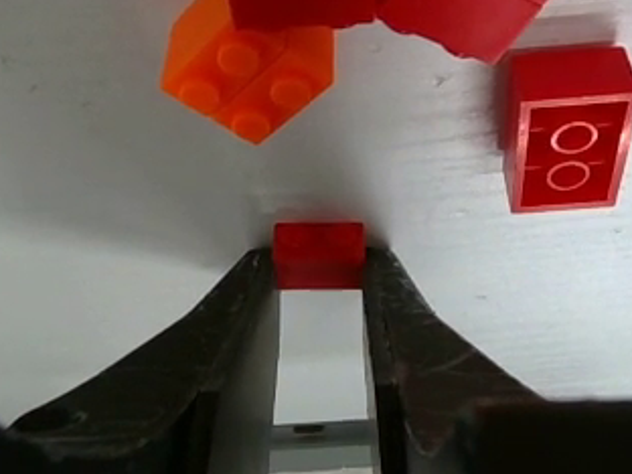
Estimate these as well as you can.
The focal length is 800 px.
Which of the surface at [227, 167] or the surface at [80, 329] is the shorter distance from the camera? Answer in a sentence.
Out of the surface at [227, 167] and the surface at [80, 329], closest to the camera is the surface at [227, 167].
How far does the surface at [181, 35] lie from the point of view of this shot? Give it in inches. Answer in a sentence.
The surface at [181, 35] appears at a camera distance of 4.0in.
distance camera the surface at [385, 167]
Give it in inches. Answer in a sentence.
From the look of it, the surface at [385, 167] is 5.0in from the camera.
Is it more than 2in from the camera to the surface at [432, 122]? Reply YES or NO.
YES
